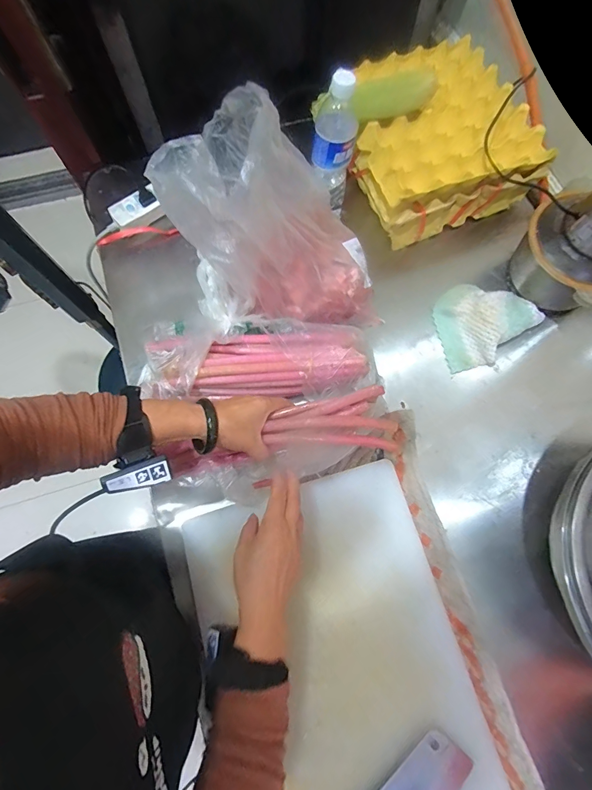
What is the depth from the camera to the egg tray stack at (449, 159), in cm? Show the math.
Opposite edges: (352, 169), (528, 105)
Physical span across the line of sight ≈ 33.3 cm
Span in pixels = √((528 − 352)² + (169 − 105)²) = 187 px
Focal length ≈ 370 px
Depth = focal length × physical span / span in pixels = 370 × 33.3 / 187 = 65.9 cm
